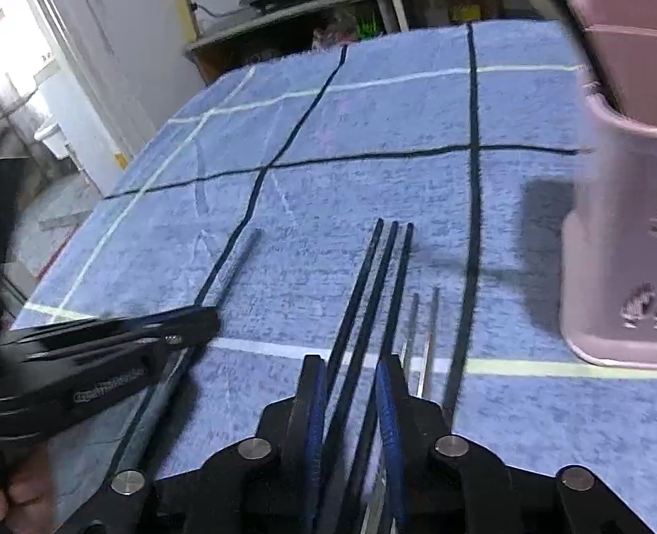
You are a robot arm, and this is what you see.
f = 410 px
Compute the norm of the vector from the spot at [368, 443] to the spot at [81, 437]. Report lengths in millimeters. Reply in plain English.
The estimated distance from the spot at [81, 437] to the spot at [368, 443] is 179 mm.
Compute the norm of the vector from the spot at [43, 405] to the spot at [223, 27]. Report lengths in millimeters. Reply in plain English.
The estimated distance from the spot at [223, 27] to the spot at [43, 405] is 1418 mm.
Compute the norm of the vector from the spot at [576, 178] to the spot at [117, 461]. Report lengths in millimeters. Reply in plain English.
The estimated distance from the spot at [117, 461] to the spot at [576, 178] is 307 mm.
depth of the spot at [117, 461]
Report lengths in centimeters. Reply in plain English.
Seen from the camera, the spot at [117, 461] lies at a depth of 18.8 cm.
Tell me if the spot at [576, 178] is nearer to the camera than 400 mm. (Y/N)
Y.
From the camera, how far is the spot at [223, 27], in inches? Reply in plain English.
From where the picture was taken, the spot at [223, 27] is about 47.4 in away.
